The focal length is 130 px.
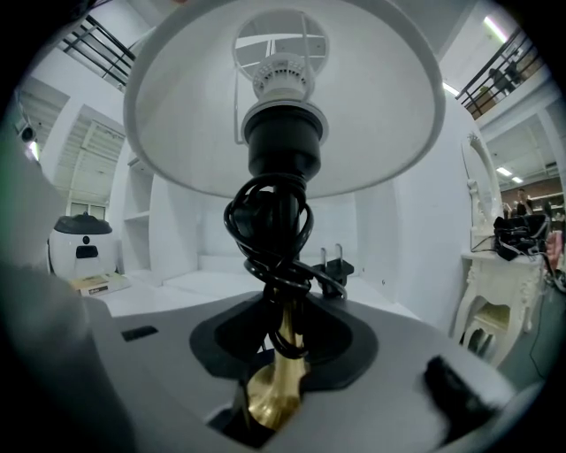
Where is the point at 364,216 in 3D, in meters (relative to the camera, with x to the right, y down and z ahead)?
(0.275, -0.030, 0.417)

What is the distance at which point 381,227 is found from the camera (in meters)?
0.318

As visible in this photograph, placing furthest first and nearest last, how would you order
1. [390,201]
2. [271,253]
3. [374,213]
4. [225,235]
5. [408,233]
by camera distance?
1. [225,235]
2. [374,213]
3. [390,201]
4. [408,233]
5. [271,253]

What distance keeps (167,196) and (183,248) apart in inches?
8.55

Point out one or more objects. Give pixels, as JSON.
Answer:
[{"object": "shade", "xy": [195, 111]}, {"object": "black cord", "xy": [271, 231]}, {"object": "brass stem", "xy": [278, 372]}]

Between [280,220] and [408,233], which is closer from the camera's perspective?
[280,220]

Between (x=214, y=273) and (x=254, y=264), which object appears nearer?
(x=254, y=264)

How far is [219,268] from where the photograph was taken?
543mm

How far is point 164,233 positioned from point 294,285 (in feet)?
1.788

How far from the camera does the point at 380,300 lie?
26.6 cm

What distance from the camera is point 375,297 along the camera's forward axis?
28.5cm

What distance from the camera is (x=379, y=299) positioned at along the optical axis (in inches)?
10.68

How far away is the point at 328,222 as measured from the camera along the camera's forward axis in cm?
50.3

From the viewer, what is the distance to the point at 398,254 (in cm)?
24.7

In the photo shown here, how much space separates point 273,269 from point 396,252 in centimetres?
31.9

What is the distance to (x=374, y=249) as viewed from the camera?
356 mm

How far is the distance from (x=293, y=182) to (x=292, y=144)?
0.026 metres

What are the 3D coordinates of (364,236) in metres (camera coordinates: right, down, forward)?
(0.279, 0.040, 0.423)
